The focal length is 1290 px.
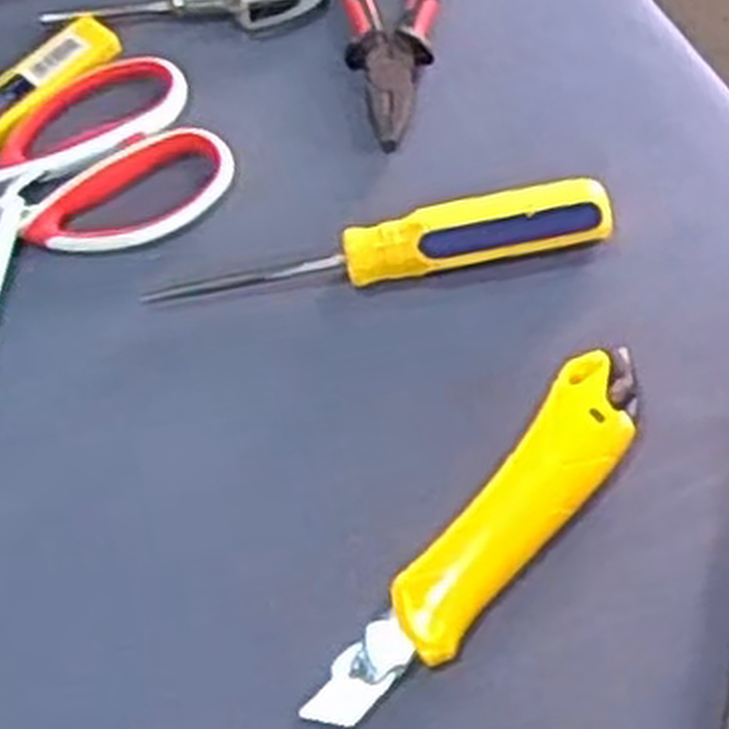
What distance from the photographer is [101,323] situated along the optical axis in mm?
564

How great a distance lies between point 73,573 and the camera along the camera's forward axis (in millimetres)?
527

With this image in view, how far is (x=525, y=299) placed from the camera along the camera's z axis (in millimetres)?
547

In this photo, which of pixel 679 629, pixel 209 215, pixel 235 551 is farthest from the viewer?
pixel 209 215

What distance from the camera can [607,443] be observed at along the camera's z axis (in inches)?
19.60

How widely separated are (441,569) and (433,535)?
22 mm

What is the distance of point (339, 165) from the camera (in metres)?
0.584

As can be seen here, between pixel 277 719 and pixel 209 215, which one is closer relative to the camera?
pixel 277 719

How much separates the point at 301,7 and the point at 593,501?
28.5cm

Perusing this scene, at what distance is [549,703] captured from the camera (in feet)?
1.544

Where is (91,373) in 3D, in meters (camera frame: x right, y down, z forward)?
(-0.112, 0.003, 0.555)

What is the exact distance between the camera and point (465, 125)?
23.37 inches

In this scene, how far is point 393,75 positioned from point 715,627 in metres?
0.288

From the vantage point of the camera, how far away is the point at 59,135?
0.604 meters

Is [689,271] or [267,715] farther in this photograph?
[689,271]

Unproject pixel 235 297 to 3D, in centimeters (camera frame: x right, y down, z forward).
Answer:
(-5.5, -2.9, 56.3)

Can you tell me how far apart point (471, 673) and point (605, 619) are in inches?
2.06

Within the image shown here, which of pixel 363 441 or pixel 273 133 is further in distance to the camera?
pixel 273 133

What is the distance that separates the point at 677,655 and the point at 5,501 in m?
0.268

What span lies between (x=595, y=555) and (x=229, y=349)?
0.577ft

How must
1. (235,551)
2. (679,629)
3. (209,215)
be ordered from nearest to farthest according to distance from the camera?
1. (679,629)
2. (235,551)
3. (209,215)

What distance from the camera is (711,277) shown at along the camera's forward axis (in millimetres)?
551

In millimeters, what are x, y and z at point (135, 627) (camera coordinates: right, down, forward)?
(-86, 99, 520)
